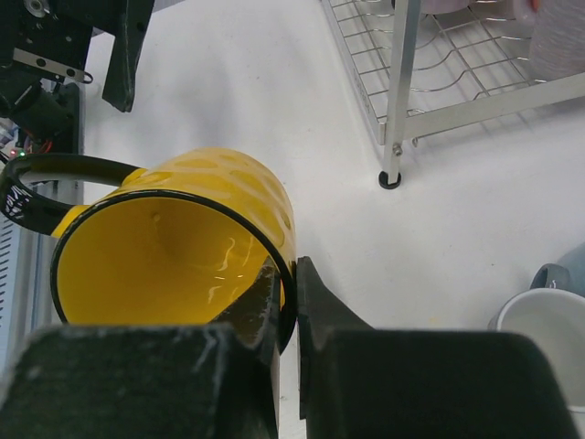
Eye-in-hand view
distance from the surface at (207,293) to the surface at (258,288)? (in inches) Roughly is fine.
3 in
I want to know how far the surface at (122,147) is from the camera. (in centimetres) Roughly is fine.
50 cm
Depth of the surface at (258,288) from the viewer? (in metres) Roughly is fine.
0.11 m
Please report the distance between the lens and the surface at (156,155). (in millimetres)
472 mm
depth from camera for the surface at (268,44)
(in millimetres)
540 mm
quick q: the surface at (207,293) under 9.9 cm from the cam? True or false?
False
